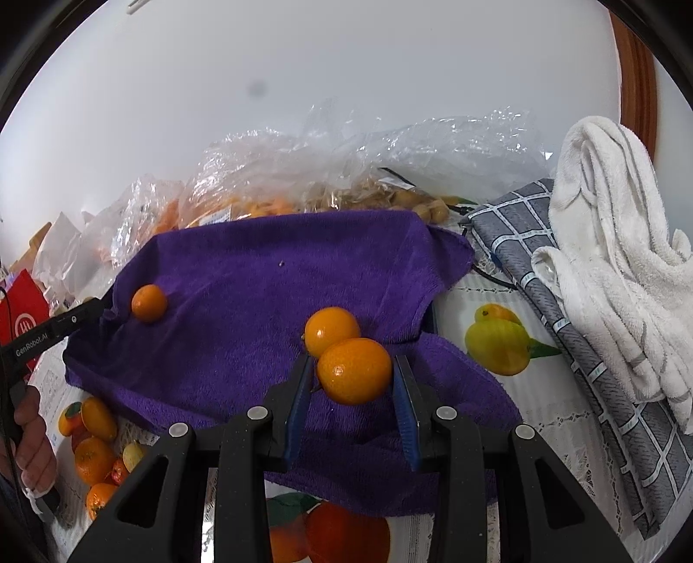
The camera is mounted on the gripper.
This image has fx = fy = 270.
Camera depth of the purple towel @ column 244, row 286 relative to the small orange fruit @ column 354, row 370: farther.
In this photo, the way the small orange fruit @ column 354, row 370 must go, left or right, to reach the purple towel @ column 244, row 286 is left.
